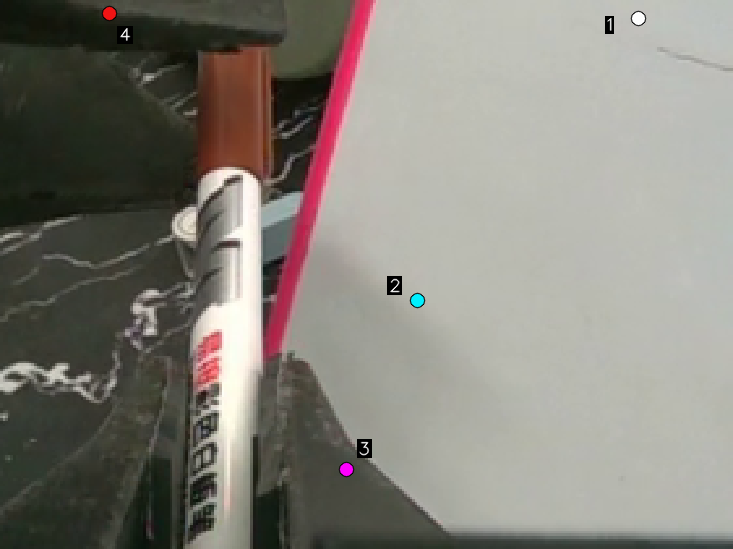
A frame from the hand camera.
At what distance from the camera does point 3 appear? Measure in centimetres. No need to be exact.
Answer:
10 cm
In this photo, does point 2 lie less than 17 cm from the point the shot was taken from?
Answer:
No
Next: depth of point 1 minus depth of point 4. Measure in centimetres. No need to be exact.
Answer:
11 cm
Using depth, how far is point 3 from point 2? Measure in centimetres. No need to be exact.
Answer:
18 cm
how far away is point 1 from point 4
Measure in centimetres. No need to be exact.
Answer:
15 cm
